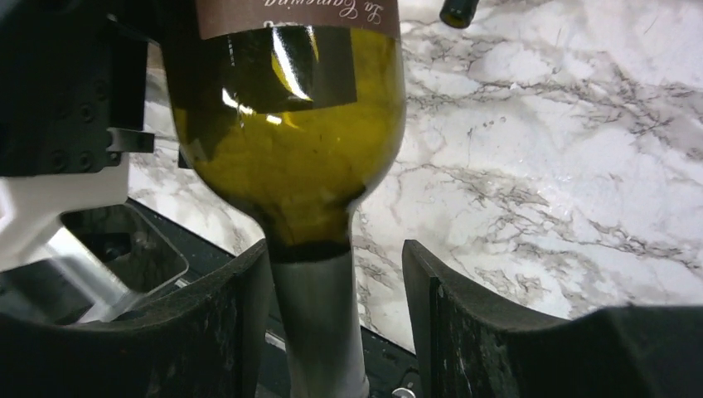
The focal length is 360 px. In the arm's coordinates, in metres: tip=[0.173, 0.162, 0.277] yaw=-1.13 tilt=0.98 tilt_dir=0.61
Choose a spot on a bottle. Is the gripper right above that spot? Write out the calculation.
Bottle: at (284, 66)
Going straight down, the gripper lands at: (340, 246)
Error right in the picture ≈ 0.007 m (measured parallel to the ground, though from here the point appears left of the landing spot)
Error up in the picture ≈ 0.044 m
Picture right, in the arm's axes = (cos(yaw), sin(yaw)) = (cos(-1.13), sin(-1.13)) = (0.427, -0.904)
Picture up, in the arm's axes = (-sin(yaw), cos(yaw)) = (0.904, 0.427)
Move = error right × picture right + error up × picture up = 0.007 × (0.427, -0.904) + 0.044 × (0.904, 0.427) = (0.043, 0.012) m
New position = tip + move = (0.173, 0.162) + (0.043, 0.012) = (0.216, 0.174) m
Length of the move = √(0.043² + 0.012²) = 0.045 m
Lined up (within 0.02 m)? 0.045 ≥ 0.02, so no
